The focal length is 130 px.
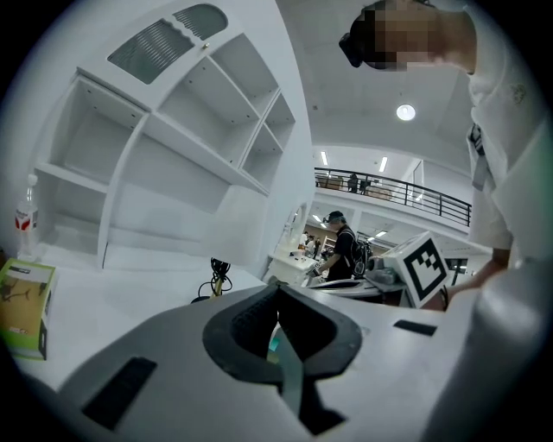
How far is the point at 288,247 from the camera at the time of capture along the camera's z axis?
1909 millimetres

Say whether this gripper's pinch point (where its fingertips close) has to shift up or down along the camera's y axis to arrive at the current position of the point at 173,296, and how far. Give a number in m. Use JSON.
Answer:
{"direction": "down", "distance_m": 0.191}

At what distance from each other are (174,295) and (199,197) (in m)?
0.545

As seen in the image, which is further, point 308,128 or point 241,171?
point 308,128

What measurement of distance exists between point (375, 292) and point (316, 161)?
648.2 cm

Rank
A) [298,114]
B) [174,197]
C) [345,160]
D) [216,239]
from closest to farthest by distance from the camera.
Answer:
[216,239], [174,197], [298,114], [345,160]

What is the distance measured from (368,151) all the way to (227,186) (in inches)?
232.23

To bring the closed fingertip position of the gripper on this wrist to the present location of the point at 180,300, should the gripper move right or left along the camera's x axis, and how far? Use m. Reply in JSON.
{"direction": "left", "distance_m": 0.313}

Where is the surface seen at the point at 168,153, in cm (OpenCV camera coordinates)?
(-52.1, -32.4, 47.8)

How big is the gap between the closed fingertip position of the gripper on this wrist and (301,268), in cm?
142.3

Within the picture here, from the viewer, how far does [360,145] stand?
4116 millimetres

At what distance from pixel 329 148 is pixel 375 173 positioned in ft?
7.237

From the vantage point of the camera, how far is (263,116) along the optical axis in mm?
601

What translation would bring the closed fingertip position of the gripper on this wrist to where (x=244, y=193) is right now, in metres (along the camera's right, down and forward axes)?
(-0.081, -0.115, 0.182)

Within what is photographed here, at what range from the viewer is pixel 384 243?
4904mm

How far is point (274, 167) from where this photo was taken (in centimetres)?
85.6

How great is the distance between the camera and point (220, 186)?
0.799m

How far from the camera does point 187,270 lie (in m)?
0.507

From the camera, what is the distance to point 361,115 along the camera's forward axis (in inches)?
142.92

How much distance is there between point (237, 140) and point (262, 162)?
0.302 m

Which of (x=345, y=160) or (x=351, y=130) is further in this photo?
(x=345, y=160)

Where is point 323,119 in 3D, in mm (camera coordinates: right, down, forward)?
(1926, -4173, 4417)

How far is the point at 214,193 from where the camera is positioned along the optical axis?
77.7 centimetres

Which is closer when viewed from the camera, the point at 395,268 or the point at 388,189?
the point at 395,268

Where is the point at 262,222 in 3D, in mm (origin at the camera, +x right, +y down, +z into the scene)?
(-37, 4, 330)

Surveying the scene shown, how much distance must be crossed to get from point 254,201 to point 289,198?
55.01 inches

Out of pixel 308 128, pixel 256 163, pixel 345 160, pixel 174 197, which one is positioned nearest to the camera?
pixel 174 197
